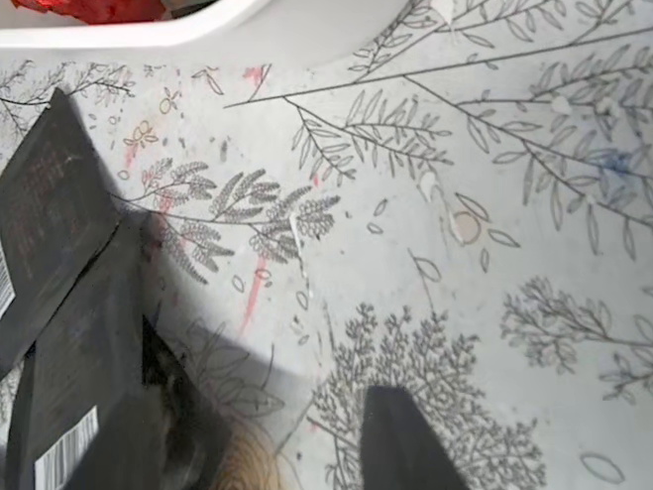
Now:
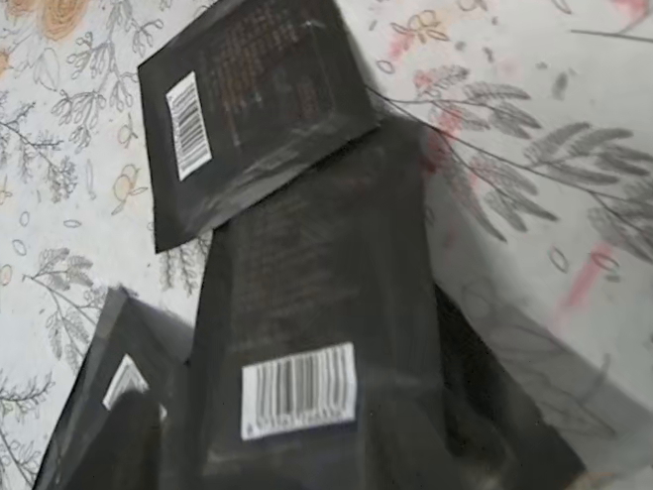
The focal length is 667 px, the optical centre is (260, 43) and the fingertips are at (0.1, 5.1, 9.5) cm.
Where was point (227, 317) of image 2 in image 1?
[27, 425]
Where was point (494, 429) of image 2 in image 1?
[182, 431]
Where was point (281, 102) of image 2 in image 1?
[56, 230]
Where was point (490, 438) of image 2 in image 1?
[179, 439]
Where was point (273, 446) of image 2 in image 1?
out of view
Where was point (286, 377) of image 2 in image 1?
[60, 454]
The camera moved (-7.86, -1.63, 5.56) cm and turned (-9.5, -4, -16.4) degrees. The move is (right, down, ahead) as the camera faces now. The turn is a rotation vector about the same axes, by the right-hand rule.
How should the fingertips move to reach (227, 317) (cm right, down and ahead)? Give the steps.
Match in image 1: (27, 425)
Lens distortion: small
Without the rotation = (27, 425) rotated by (9.5, 4, 16.4) degrees = (17, 218)
Parallax in x = 17 - 227 = -210 px
Pixels from centre = 17 - 260 = -243 px
Depth = (focal length * move right - pixels from centre * move ahead) / parallax = (667 * (-7.86) - (-243) * 5.56) / (-210) = (-5242.62 - (-1351.08)) / (-210) = -3891.54 / (-210) = 18.5 cm
Right of the camera ≈ -0.9 cm
Down from the camera ≈ 7.1 cm
From the fingertips = (right, down, depth) - fingertips = (-0.9, 7.1, 18.5) - (0.1, 5.1, 9.5) = (-1.0, 2.0, 9.0) cm
If I closed now, would that point be between the fingertips? no
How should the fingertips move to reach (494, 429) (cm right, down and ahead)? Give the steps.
Match in image 1: (182, 431)
Lens distortion: small
Without the rotation = (182, 431) rotated by (9.5, 4, 16.4) degrees = (150, 266)
Parallax in x = 150 - 494 = -344 px
Pixels from centre = 150 - 260 = -110 px
Depth = (focal length * move right - pixels from centre * move ahead) / parallax = (667 * (-7.86) - (-110) * 5.56) / (-344) = (-5242.62 - (-611.6)) / (-344) = -4631.02 / (-344) = 13.5 cm
Right of the camera ≈ 4.8 cm
Down from the camera ≈ 7.3 cm
From the fingertips = (right, down, depth) - fingertips = (4.8, 7.3, 13.5) - (0.1, 5.1, 9.5) = (4.7, 2.2, 4.0) cm
If I closed now, would that point be between the fingertips? no
